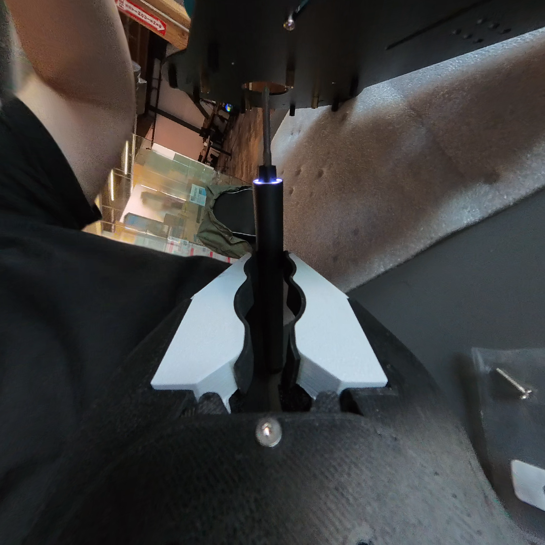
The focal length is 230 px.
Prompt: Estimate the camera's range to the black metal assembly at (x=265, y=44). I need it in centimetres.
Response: 11.9 cm

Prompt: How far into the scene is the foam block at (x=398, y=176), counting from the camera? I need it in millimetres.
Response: 140 mm

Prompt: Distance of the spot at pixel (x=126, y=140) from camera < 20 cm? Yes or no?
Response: no

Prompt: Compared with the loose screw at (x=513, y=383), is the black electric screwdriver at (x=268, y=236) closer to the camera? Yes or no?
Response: no

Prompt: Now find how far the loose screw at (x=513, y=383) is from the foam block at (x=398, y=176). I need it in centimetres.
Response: 11.4 cm

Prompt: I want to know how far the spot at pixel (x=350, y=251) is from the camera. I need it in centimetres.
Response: 16.1 cm

